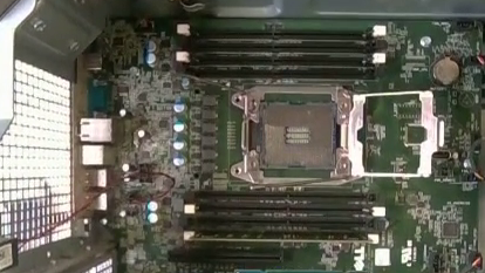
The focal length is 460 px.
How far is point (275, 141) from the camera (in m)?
0.362
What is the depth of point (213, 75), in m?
0.362
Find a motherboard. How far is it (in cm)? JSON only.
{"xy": [289, 143], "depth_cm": 36.2}
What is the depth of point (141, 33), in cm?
36.3
